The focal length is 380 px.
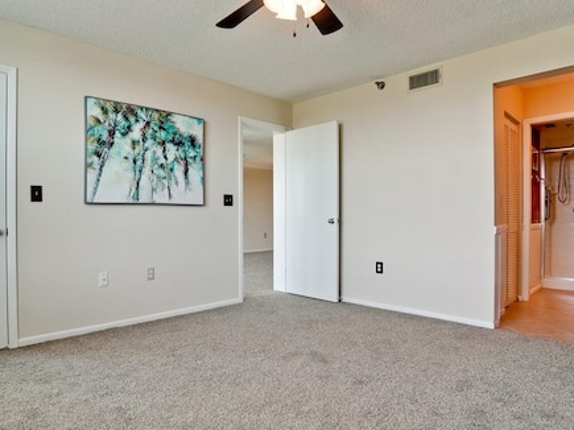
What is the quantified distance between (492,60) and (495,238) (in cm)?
147

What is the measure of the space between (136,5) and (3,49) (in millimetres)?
1029

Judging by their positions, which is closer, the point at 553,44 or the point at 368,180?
the point at 553,44

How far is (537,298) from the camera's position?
4.54 meters

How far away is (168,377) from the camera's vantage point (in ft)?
7.01

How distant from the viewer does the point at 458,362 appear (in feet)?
8.16

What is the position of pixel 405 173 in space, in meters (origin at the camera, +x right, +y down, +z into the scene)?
(1.14, -0.40, 3.78)

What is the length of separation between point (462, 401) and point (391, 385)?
13.6 inches

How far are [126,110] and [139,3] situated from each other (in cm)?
99

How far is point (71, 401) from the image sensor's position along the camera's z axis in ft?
5.99

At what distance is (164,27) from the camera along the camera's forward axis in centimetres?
270

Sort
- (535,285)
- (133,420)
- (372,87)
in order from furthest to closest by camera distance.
1. (535,285)
2. (372,87)
3. (133,420)

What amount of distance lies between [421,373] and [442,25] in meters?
2.37

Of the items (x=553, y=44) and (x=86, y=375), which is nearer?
(x=86, y=375)

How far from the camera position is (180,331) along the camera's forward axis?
3005 mm

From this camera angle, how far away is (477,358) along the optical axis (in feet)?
8.41

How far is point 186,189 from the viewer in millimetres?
3578

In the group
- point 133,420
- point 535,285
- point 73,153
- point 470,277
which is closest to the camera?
point 133,420

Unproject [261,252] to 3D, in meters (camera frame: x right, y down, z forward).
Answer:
(-0.64, 0.93, 9.36)

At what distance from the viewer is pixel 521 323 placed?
11.3 ft

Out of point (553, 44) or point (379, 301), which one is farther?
point (379, 301)

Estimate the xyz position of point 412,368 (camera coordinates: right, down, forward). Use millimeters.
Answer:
(755, 936, 2361)

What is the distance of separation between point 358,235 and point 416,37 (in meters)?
1.96
